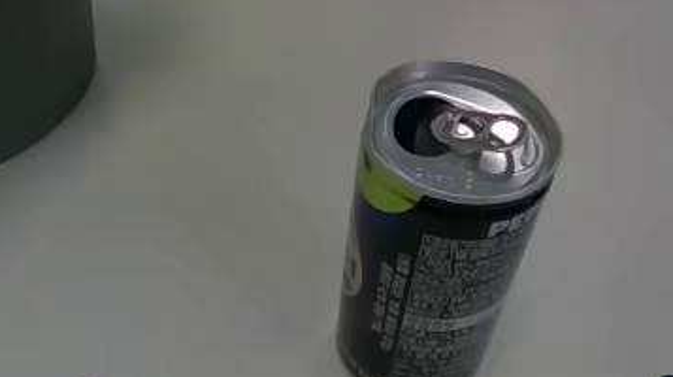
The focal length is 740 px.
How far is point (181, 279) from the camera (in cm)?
27.3
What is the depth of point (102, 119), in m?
0.33
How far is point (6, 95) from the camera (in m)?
0.28
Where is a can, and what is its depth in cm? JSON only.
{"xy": [451, 185], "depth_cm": 17.9}
